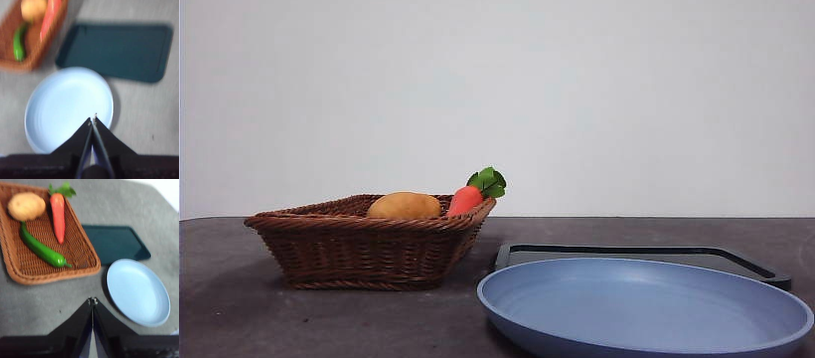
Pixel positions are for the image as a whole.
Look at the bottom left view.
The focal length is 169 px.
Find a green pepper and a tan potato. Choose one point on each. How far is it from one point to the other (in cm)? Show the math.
Green pepper: pixel (41, 249), depth: about 36.9 cm
Tan potato: pixel (26, 206), depth: about 40.0 cm
Gap in the image plane: about 11.4 cm
Depth gap = 40.0 - 36.9 = 3.1 cm
Total distance = sqrt(gap in the image plane^2 + depth gap^2) = sqrt(11.4^2 + 3.1^2) = 11.8 cm
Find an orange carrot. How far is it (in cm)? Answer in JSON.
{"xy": [58, 216], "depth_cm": 44.8}
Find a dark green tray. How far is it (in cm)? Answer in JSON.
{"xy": [114, 243], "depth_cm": 55.3}
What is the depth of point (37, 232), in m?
0.429
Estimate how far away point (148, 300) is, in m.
0.468
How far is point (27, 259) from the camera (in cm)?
37.2
